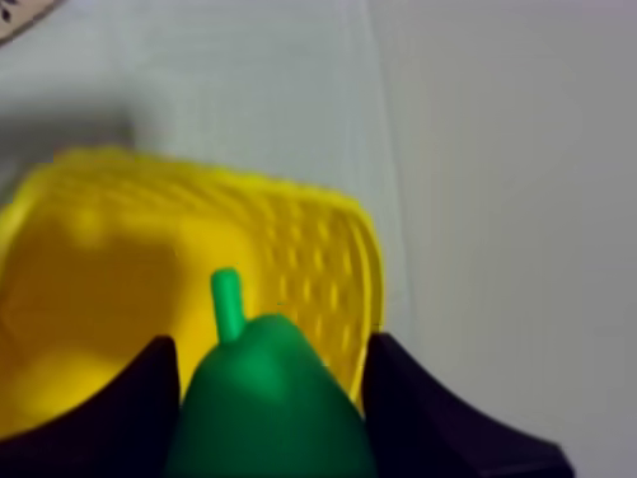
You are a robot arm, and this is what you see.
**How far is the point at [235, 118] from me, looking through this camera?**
31.8 cm

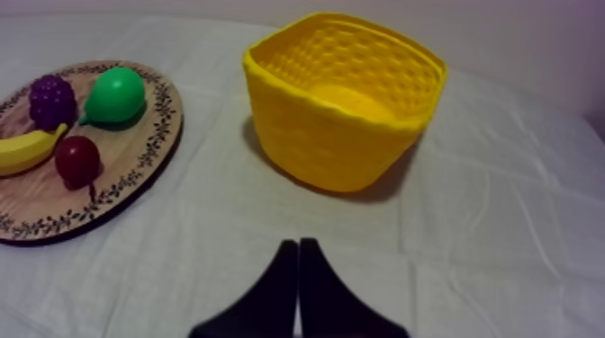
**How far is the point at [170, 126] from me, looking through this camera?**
35.1 cm

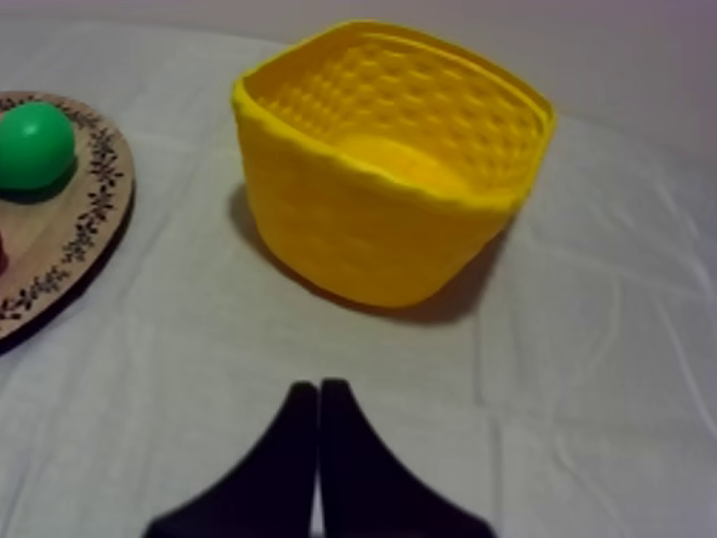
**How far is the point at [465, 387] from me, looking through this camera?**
32.2 cm

